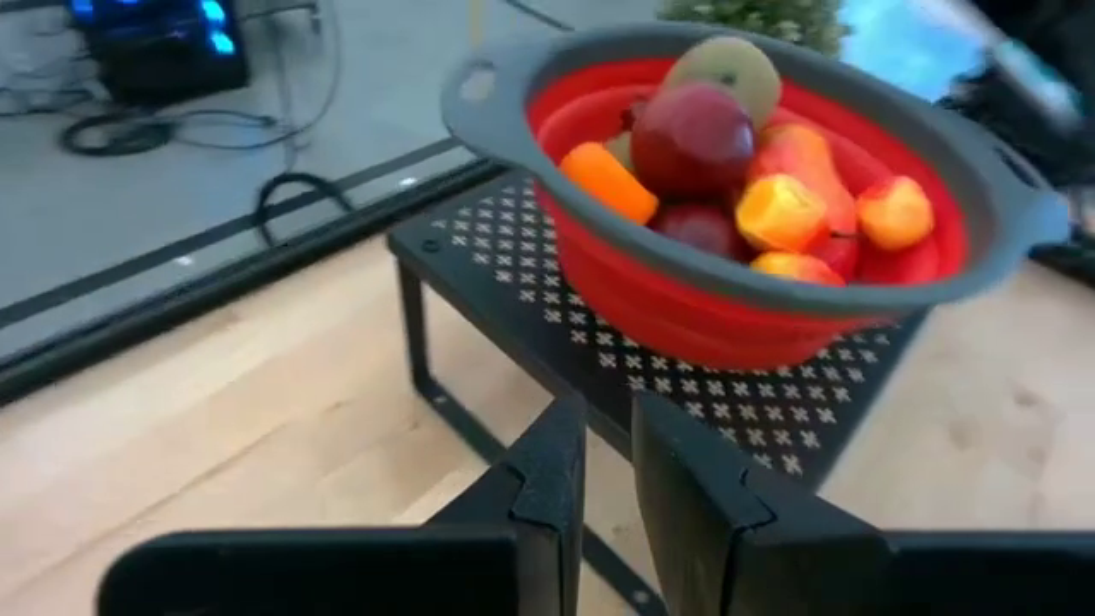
will need to grip the fruit seen at (693, 127), how wide is it
1.7 in
Measure the straight-line distance from the fruit seen at (693, 127) to the red collapsible bowl seen at (750, 322).
2.9 in
